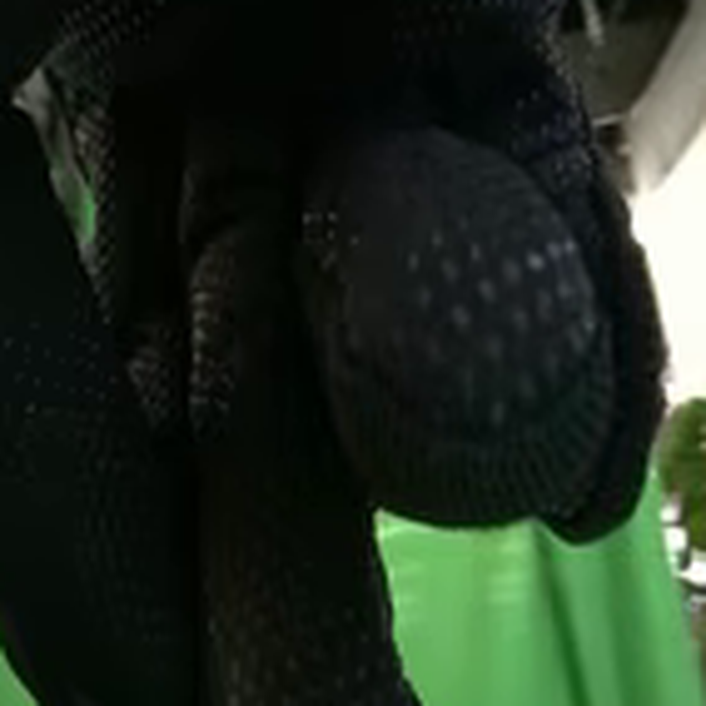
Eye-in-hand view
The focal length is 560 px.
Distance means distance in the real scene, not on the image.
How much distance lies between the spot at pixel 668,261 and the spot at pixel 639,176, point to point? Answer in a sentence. A string stretched from the spot at pixel 668,261 to the spot at pixel 639,176 would measure 0.38 m.
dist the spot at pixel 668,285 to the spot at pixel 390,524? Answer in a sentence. A straight line from the spot at pixel 668,285 to the spot at pixel 390,524 would be 2.74 m long.
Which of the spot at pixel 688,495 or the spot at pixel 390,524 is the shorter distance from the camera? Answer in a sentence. Of the spot at pixel 688,495 and the spot at pixel 390,524, the one in front from the camera's view is the spot at pixel 390,524.
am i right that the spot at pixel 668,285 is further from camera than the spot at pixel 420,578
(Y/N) Y.
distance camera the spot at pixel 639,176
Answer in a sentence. The camera sees the spot at pixel 639,176 at a depth of 3.62 m.
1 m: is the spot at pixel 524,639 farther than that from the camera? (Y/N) Y.
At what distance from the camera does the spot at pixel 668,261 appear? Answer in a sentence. Measured from the camera, the spot at pixel 668,261 is 3.41 m away.
